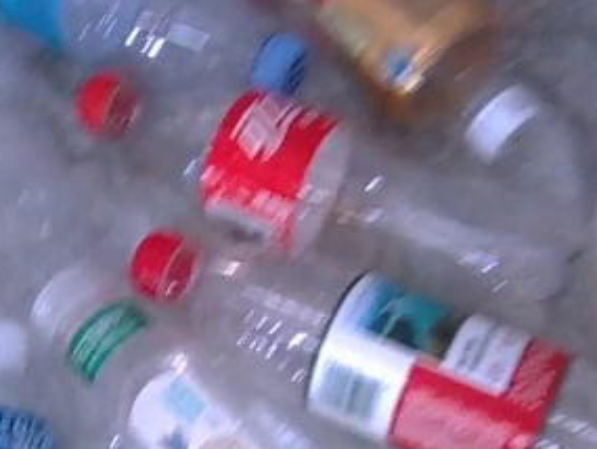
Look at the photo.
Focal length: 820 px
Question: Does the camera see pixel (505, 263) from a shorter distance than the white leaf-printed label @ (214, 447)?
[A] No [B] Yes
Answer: A

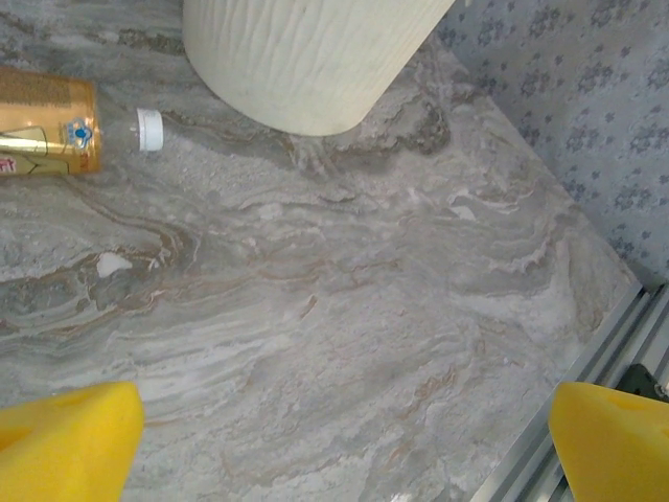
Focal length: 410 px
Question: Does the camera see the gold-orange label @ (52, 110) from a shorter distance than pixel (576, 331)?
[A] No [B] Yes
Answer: B

